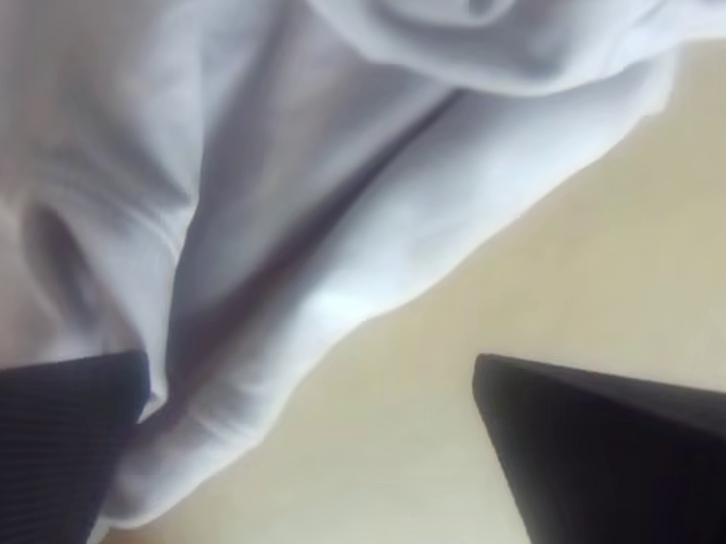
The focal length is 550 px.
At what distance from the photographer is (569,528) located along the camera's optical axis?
0.258 ft

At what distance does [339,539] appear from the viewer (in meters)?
0.17

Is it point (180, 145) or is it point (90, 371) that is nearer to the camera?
point (90, 371)

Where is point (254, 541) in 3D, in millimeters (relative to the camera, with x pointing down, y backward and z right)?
(90, -164, -34)

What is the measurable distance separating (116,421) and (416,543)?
4.64 inches

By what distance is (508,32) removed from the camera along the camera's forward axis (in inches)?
4.44

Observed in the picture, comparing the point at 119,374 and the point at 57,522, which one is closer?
the point at 57,522

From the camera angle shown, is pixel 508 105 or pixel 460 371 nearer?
pixel 508 105

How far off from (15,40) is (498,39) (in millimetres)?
155

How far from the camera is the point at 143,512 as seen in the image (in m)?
0.12

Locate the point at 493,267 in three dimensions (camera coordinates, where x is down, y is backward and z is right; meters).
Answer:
(-0.001, -0.160, 0.039)

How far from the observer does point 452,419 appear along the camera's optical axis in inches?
6.42

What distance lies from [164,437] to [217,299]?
3.8 centimetres

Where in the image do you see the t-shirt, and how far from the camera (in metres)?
(26, 68), 0.150 metres

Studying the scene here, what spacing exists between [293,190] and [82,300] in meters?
0.06

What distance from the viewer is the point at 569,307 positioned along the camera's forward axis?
0.529ft

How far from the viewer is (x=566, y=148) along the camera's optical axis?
136 millimetres

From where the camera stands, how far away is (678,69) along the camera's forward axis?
0.512ft
